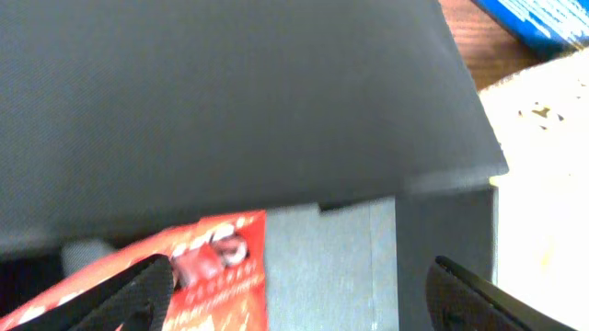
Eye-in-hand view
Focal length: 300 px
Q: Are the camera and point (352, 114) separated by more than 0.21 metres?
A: Nope.
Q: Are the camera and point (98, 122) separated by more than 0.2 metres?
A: Nope.
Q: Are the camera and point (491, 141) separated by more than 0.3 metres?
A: Nope.
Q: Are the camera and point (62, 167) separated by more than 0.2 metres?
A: Nope.
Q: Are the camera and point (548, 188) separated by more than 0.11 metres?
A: Yep.
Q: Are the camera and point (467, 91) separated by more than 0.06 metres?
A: Yep.
